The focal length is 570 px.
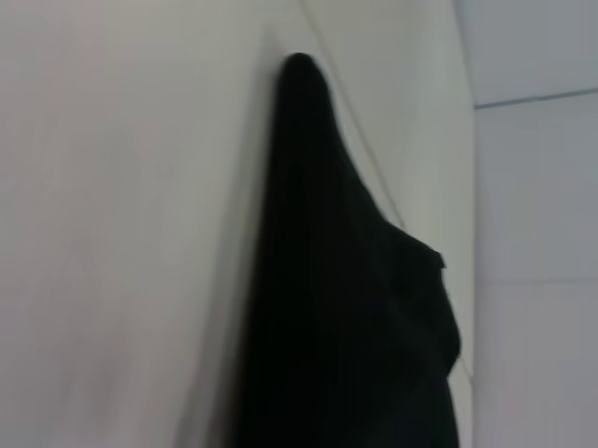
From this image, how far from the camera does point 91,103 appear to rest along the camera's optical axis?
177 mm

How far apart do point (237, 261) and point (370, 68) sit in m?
0.285

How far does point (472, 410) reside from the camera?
0.866 metres

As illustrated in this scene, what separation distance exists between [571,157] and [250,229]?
3.080 feet

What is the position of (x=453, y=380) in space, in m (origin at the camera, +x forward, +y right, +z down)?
(0.747, 0.209, 0.199)

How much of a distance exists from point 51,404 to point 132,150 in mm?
84

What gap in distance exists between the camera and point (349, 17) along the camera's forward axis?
43.5cm

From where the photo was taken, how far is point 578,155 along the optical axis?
1.033 m

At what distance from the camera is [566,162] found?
103.4 centimetres

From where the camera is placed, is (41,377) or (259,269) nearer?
(41,377)

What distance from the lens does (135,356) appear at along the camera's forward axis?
186 millimetres

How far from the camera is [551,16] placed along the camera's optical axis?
3.220ft

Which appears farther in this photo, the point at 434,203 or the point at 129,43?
the point at 434,203

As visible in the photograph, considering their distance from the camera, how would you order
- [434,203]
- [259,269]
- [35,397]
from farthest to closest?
[434,203] → [259,269] → [35,397]

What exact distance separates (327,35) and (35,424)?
1.023 feet

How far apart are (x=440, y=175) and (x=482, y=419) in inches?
15.12

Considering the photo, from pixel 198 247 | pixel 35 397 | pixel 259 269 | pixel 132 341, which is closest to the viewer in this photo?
pixel 35 397

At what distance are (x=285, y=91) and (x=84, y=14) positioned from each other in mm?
147

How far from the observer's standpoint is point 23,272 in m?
0.149

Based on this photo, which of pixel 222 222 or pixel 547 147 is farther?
pixel 547 147

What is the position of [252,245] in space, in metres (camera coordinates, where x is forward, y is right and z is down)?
(0.265, -0.019, 0.008)

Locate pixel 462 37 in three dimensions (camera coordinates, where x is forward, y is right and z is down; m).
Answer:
(1.043, 0.309, -0.346)

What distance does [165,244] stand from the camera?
20.5 cm
